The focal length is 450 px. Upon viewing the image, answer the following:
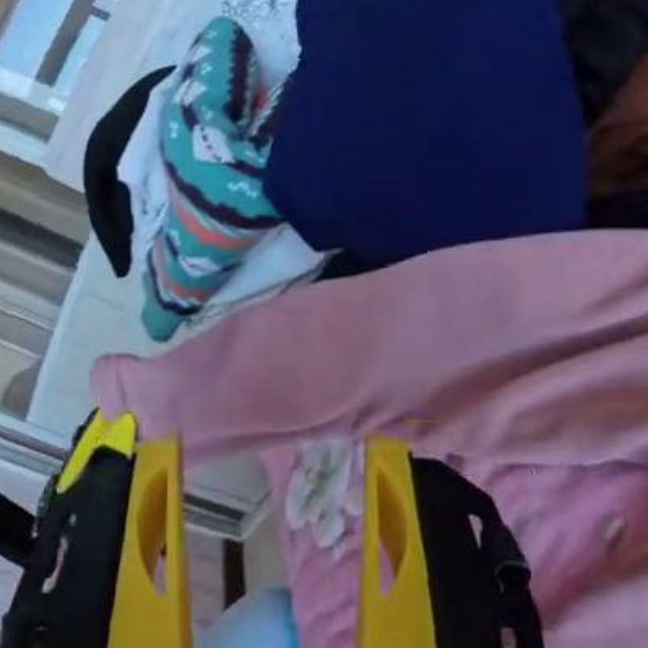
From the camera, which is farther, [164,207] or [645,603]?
[164,207]

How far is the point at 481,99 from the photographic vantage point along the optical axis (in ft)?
0.814

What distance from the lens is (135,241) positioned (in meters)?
0.538

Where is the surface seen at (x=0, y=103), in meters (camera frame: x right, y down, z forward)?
(-0.775, -0.611, 0.934)

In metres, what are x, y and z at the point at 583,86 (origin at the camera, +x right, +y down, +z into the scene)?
(0.147, -0.142, 0.228)

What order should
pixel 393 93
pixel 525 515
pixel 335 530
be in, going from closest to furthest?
pixel 525 515 → pixel 393 93 → pixel 335 530

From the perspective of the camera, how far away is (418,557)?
7.6cm

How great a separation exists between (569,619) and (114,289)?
4.159 feet

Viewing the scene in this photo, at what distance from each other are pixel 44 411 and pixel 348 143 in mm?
1488

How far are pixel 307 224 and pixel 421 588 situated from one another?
0.310 m

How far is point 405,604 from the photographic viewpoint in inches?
2.61

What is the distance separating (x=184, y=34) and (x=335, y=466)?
86.9cm

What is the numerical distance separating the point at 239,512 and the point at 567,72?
6.170ft

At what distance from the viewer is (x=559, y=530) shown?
0.214 meters

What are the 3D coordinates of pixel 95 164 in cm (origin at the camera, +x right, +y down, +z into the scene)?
(-26.7, -20.5, 50.6)

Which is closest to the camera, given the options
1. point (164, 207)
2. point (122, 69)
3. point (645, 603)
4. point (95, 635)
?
point (95, 635)

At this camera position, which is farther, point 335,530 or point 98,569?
point 335,530

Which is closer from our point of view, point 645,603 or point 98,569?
point 98,569

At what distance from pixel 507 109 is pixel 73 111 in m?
0.953

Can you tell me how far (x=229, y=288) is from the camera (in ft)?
1.871

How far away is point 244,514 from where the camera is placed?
1788mm

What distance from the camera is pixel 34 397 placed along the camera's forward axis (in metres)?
1.335

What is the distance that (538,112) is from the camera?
0.231 m
